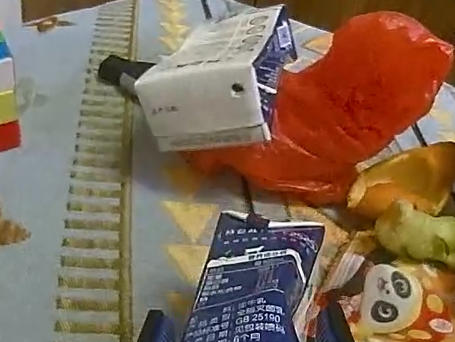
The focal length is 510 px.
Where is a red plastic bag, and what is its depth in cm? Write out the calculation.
Position in the image: (341, 109)
Opposite edges: (294, 72), (365, 159)
Apparent size = √((365 − 294)² + (159 − 72)²) = 112 px
Physical size ≈ 5.6 cm
Distance from the camera = focal length × physical size / apparent size = 510 × 5.6 / 112 = 25.5 cm
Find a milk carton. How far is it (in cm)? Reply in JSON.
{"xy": [207, 94], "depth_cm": 21.0}
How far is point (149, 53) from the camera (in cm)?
33.0
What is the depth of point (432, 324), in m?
0.204
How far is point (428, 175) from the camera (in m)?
0.262
